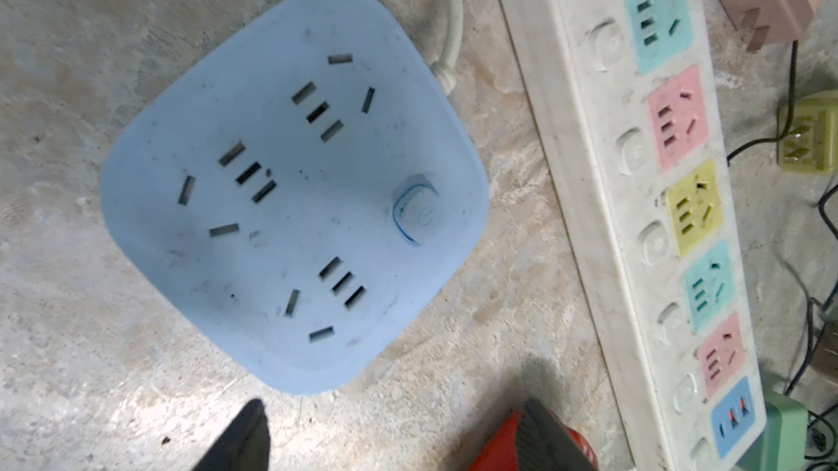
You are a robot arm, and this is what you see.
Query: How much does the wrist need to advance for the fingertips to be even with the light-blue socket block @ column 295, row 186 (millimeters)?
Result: 41 mm more.
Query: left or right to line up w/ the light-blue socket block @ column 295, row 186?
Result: Left, no doubt.
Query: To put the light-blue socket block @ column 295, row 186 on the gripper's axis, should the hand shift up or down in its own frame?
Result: It's up.
